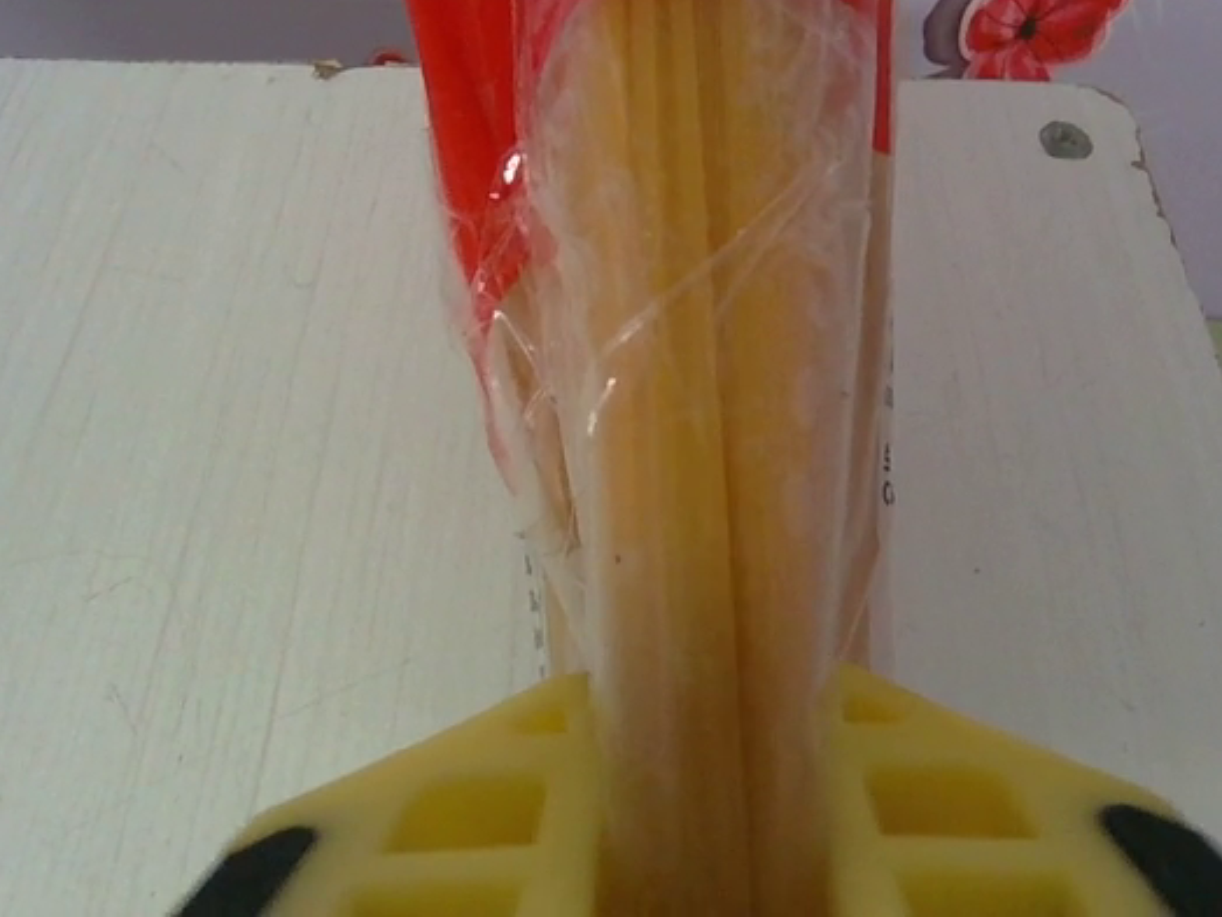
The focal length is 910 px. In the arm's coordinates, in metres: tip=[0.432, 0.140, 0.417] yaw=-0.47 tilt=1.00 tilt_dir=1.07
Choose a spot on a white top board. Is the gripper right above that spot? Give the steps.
White top board: pixel (215, 381)
Going straight down, the gripper lands at: (704, 714)
Offset right in the picture ≈ -0.089 m
Offset up in the picture ≈ 0.071 m
Picture right, in the arm's axes = (cos(yaw), sin(yaw)) = (cos(-0.47), sin(-0.47)) = (0.892, -0.453)
Picture up, in the arm's axes = (-sin(yaw), cos(yaw)) = (0.453, 0.892)
Move = offset right · picture right + offset up · picture up = -0.089 · (0.892, -0.453) + 0.071 · (0.453, 0.892) = (-0.047, 0.104) m
Goal = tip + move = (0.432, 0.140) + (-0.047, 0.104) = (0.385, 0.244) m
Length of the move = √((-0.047)² + 0.104²) = 0.114 m
Lined up (within 0.02 m)? 0.114 ≥ 0.02, so no
